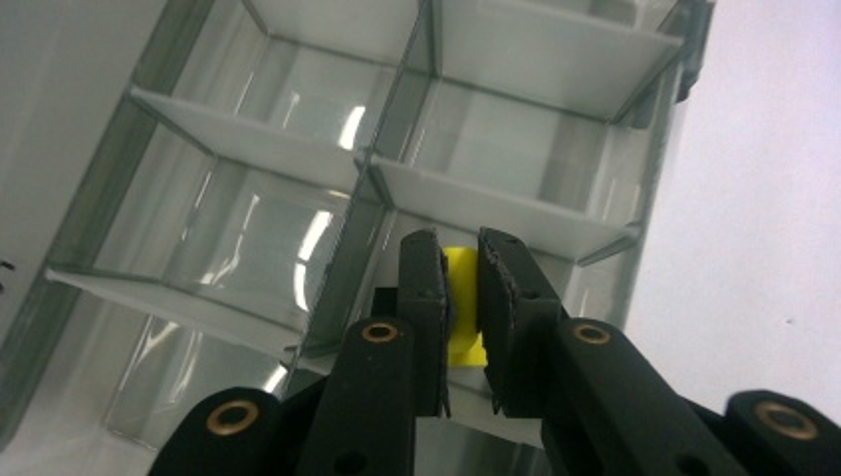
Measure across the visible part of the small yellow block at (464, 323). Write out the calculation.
True size ≈ 2.8 cm
Endpoints: (461, 246), (467, 366)
Size in pixels = √((467 − 461)² + (366 − 246)²) = 120 px
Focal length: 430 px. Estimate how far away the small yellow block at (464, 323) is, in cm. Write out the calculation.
Depth = focal length × true size ÷ size in pixels = 430 × 2.8 ÷ 120 = 10.0 cm
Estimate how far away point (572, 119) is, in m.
0.143
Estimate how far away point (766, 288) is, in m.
0.132
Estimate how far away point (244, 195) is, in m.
0.144
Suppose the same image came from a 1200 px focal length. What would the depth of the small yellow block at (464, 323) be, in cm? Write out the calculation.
Depth = focal length × true size ÷ size in pixels = 1200 × 2.8 ÷ 120 = 28.0 cm
